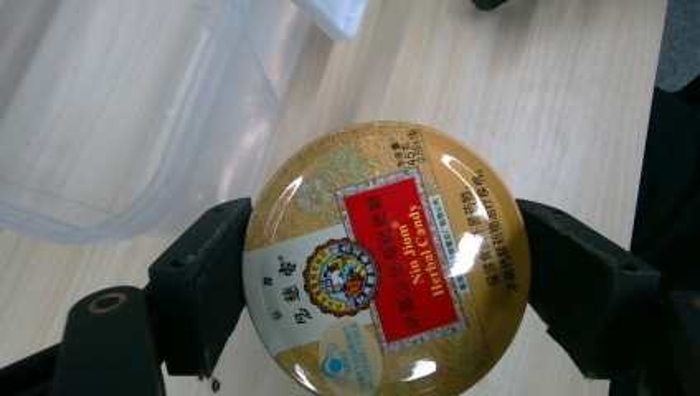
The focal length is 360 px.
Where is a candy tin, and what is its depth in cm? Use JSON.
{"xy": [387, 253], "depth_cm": 8.1}
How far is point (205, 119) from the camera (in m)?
0.23
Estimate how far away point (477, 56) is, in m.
0.24
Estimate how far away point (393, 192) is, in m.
0.08
